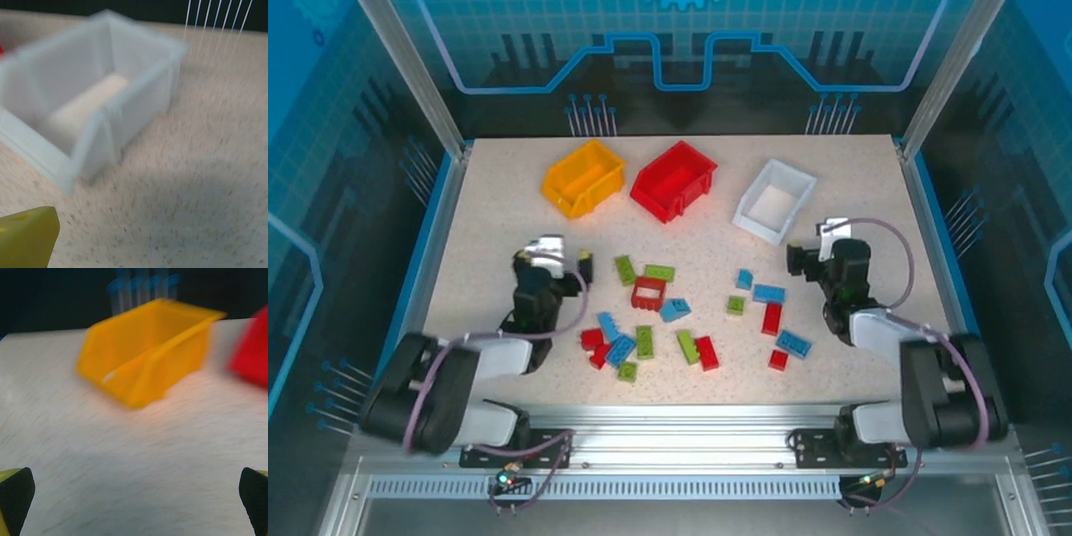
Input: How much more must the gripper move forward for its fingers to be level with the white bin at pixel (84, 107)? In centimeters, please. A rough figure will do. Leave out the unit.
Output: 19
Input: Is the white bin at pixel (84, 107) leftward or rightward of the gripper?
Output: left
